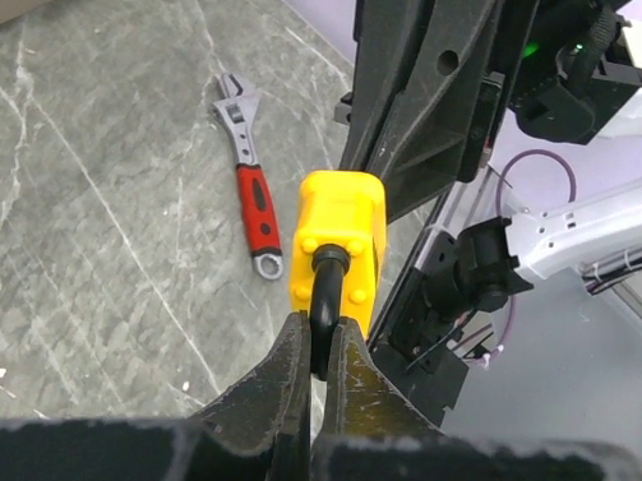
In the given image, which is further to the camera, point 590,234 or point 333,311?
point 590,234

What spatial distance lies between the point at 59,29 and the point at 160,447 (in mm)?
646

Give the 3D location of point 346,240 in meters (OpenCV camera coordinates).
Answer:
(0.008, 0.000, 0.158)

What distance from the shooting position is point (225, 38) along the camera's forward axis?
0.70 m

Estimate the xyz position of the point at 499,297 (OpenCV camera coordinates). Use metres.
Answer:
(0.191, 0.061, 0.576)

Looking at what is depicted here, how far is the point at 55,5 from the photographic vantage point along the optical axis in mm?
592

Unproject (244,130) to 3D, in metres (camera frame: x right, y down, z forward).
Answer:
(-0.085, -0.123, 0.633)

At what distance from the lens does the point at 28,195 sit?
1.626 feet

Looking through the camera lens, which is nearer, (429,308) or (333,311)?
(333,311)

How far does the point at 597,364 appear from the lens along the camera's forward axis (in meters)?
0.81

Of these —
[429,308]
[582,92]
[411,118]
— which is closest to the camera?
[411,118]

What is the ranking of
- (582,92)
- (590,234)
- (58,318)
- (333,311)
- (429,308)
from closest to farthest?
(333,311), (582,92), (58,318), (590,234), (429,308)

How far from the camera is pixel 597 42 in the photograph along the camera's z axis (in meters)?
0.30

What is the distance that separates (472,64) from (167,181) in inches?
16.21

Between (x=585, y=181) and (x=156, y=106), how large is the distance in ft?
2.01

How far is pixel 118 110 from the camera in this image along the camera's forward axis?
577 mm

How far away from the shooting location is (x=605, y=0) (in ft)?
0.93

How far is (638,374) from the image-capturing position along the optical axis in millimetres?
859

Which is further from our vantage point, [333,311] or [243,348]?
[243,348]

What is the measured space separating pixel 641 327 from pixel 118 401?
0.86 metres

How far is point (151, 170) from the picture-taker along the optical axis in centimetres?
56.7

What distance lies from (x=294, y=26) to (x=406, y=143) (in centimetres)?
62.9

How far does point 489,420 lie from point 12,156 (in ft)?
1.91
